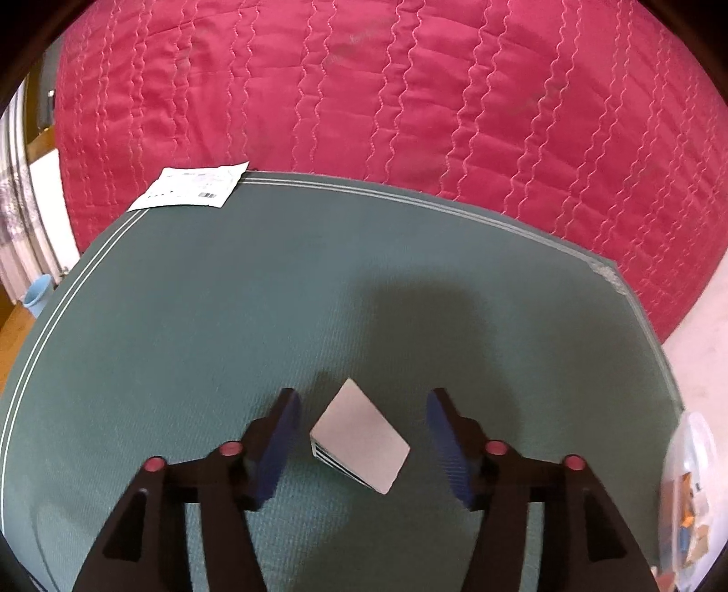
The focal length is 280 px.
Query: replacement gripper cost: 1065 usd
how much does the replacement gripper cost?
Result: the replacement gripper costs 1065 usd.
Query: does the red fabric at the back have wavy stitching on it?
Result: yes, wavy lines of it
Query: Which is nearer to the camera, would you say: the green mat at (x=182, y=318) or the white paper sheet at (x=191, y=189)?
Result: Looks like the green mat.
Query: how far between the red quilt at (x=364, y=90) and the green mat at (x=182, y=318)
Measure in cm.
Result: Best guess: 31.7 centimeters.
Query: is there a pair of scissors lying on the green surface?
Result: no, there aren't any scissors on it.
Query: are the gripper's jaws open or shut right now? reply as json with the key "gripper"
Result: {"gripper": "open"}
